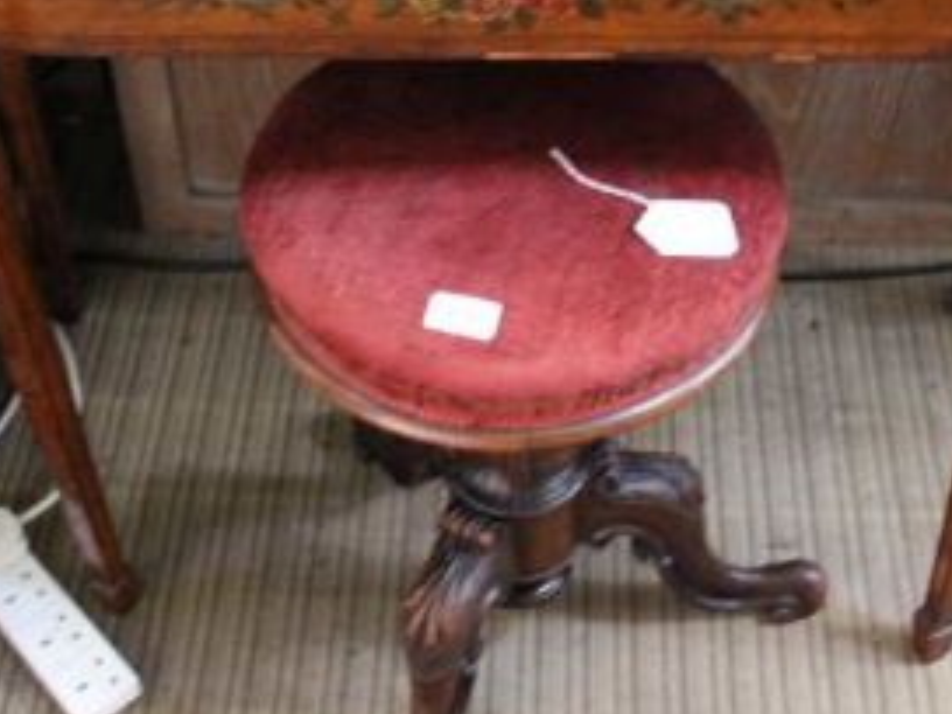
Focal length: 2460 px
**What's the camera's distance to the red velvet cushion?
[1] 2.17 m [2] 3.07 m [3] 1.08 m [4] 1.53 m**
4

**distance from camera to the white paper tag on stool near (691, 229)?
[1] 0.78 m [2] 1.54 m [3] 3.02 m**
2

**What is the length of the white paper tag on stool near (691, 229) at its widest or tallest, whichever is longer?
[1] 0.06 m [2] 0.13 m**
1

**The red velvet cushion, length end to end?
[1] 0.53 m [2] 0.34 m**
2

